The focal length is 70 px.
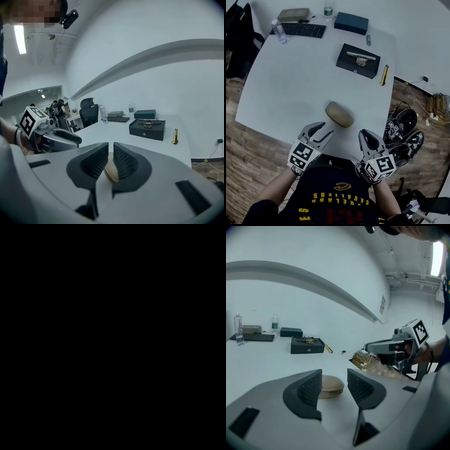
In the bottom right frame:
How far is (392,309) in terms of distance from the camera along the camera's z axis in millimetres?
2163

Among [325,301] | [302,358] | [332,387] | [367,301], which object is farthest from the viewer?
[367,301]

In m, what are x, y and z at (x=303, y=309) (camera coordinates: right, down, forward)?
(-0.424, -0.357, 0.722)

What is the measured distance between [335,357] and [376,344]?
1.281 ft

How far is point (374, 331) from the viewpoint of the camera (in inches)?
89.38

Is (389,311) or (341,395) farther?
(389,311)

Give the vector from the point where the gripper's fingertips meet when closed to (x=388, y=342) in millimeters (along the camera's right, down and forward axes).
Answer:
(132, -40, 41)

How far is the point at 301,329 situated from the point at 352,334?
1.046 m

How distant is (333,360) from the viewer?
1.500ft

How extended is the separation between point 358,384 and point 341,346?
131.7 cm

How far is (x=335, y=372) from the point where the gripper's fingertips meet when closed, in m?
0.278

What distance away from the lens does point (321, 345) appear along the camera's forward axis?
48.5cm

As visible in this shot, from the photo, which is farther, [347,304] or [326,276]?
[347,304]

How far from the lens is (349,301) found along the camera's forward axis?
43.32 inches

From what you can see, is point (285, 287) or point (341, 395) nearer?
point (341, 395)

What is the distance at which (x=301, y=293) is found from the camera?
0.628 metres

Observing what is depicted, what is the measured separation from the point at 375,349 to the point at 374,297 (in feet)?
5.730

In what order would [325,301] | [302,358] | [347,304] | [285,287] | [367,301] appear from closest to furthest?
[302,358] < [285,287] < [325,301] < [347,304] < [367,301]

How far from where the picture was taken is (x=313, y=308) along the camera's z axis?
2.584ft

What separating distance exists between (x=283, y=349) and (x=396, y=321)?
3.249 metres

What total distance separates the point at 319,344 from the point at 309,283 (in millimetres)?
756

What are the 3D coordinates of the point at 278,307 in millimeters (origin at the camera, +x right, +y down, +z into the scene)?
(-657, -343, 533)

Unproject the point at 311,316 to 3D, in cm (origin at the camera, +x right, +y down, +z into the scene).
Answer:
(-34.6, -29.0, 81.9)

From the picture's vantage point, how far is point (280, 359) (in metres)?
0.297

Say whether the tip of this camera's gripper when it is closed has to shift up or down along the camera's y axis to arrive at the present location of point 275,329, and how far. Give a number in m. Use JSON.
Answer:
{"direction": "up", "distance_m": 0.144}

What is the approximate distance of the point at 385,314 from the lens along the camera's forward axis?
2.192 meters

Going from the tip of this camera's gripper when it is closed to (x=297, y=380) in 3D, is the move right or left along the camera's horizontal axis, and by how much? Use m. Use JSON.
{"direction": "left", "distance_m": 0.051}
